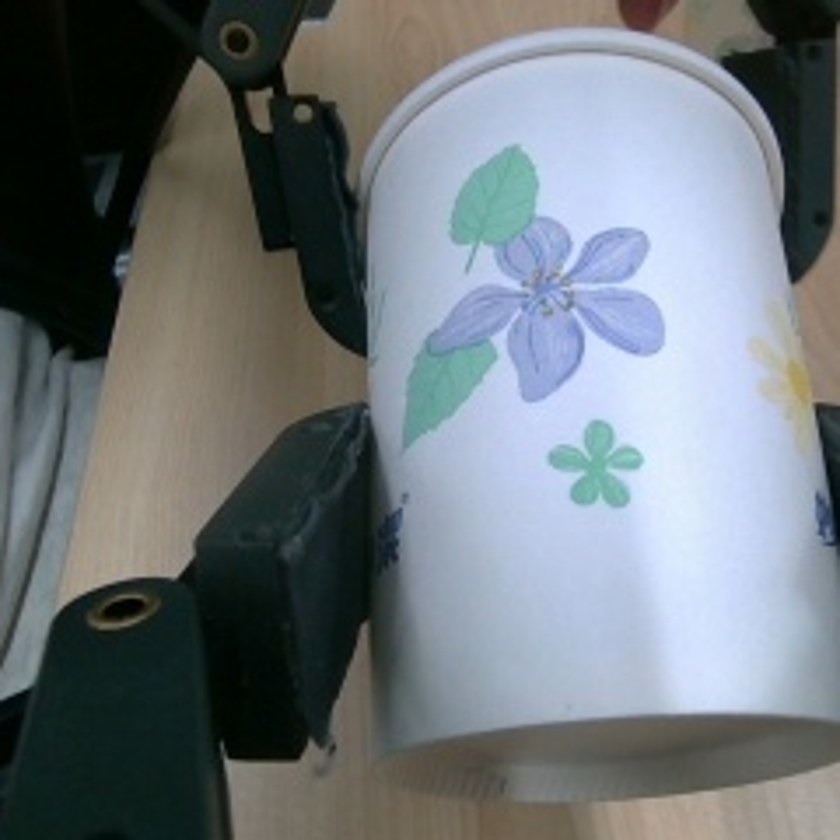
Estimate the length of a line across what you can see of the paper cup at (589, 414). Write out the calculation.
Real size ≈ 5.0 cm
Edge pixels: (374, 427), (811, 401)
Size in pixels = √((811 − 374)² + (427 − 401)²) = 438 px
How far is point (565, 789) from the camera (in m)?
0.090
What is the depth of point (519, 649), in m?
0.069
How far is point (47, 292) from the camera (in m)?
0.304
